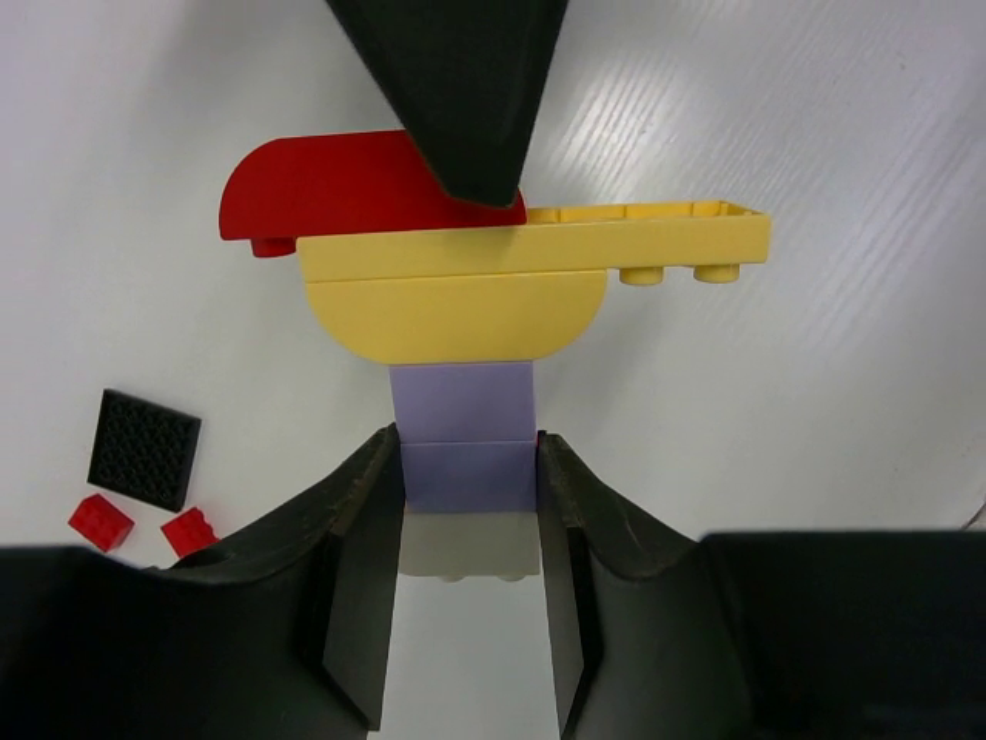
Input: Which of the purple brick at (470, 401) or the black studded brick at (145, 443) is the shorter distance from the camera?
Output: purple brick
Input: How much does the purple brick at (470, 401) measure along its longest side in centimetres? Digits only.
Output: 3.1
